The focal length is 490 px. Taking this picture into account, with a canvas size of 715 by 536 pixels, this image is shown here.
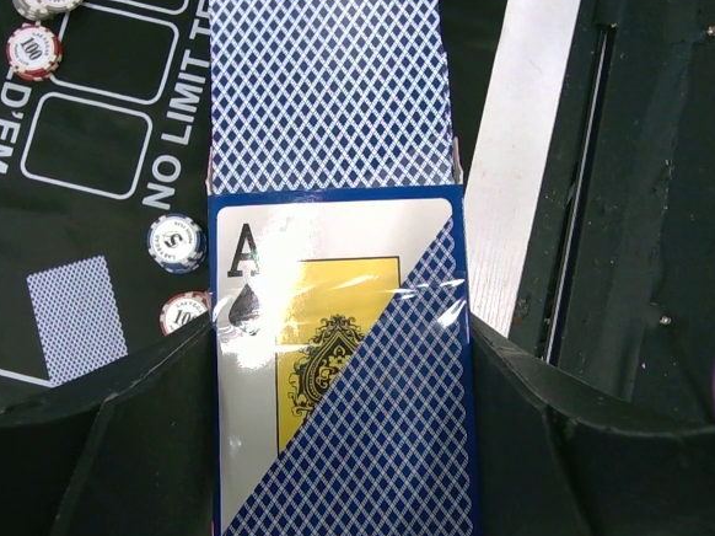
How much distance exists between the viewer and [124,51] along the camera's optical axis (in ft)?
1.27

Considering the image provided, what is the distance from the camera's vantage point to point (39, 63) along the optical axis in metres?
0.38

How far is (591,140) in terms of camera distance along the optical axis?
1.263 feet

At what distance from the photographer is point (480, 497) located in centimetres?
11.1

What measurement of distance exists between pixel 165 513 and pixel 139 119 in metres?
0.36

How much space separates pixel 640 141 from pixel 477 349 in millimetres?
357

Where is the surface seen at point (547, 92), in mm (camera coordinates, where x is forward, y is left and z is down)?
(388, -154, -142)

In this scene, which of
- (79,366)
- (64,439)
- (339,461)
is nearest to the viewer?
(64,439)

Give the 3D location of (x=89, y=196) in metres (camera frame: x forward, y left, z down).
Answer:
(0.380, 0.212, -0.057)

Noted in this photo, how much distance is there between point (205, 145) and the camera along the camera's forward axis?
0.38 m

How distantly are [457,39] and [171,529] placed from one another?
0.40m

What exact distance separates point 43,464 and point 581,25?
1.508 ft

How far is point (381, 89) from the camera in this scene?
129 mm

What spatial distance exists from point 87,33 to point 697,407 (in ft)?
1.86

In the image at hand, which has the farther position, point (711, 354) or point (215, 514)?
point (711, 354)

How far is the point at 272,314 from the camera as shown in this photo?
0.392 ft

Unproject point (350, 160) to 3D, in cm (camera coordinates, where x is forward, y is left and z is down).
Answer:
(12.6, 0.2, -2.8)

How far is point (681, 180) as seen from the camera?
38.0cm

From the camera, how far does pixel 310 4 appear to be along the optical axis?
13.3 cm

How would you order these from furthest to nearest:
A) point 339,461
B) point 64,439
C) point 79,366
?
1. point 79,366
2. point 339,461
3. point 64,439

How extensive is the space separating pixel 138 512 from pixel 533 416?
0.225 feet

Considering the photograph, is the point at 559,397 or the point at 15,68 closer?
the point at 559,397

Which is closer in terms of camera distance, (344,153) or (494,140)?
(344,153)
